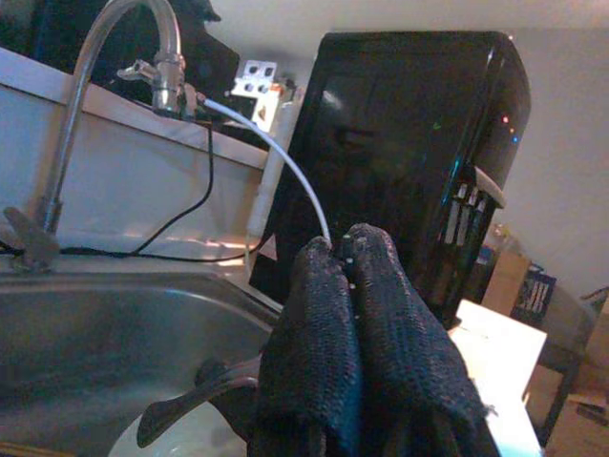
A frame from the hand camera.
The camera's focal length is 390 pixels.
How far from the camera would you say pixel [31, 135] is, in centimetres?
44.5 centimetres

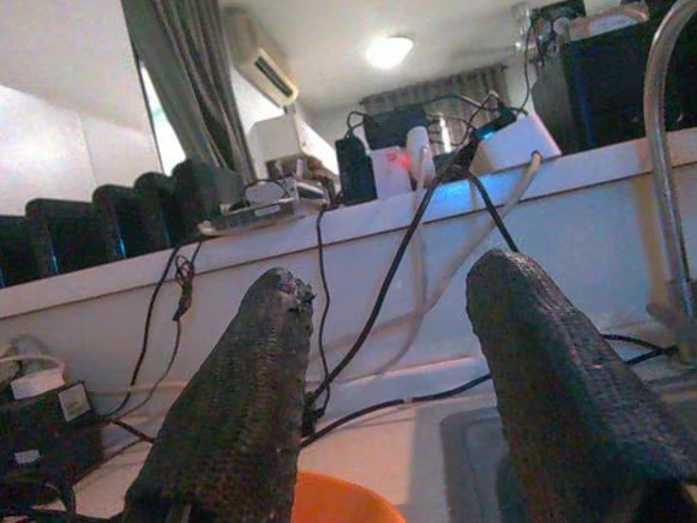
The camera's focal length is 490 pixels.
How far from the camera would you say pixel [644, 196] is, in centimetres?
48.8 centimetres

